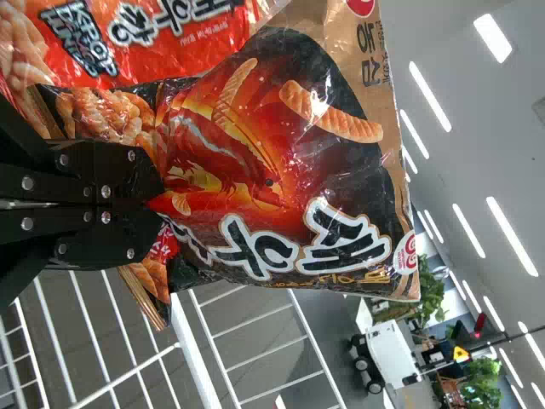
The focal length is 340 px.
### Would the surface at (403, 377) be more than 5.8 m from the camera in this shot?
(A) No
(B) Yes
(A)

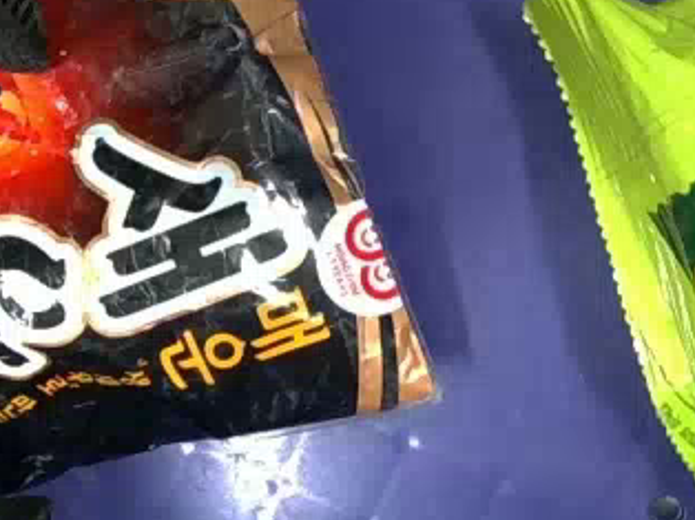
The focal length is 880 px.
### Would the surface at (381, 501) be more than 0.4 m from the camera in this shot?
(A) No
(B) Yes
(A)

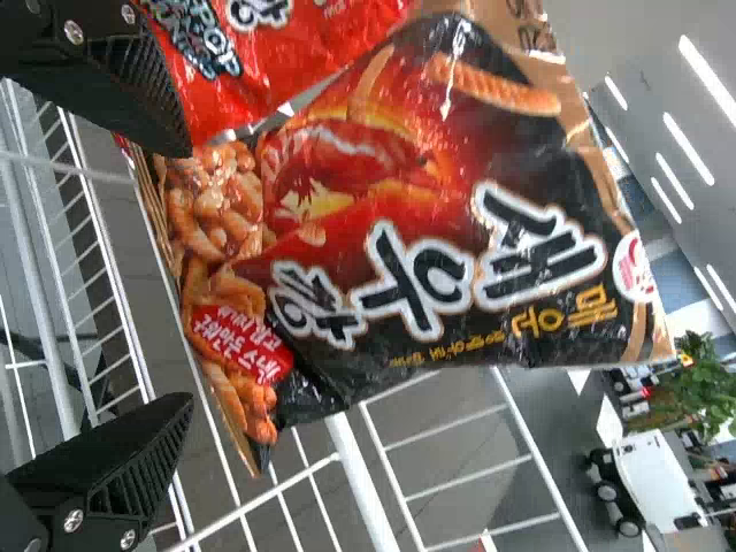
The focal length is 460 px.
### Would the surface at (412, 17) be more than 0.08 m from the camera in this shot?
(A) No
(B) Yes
(B)

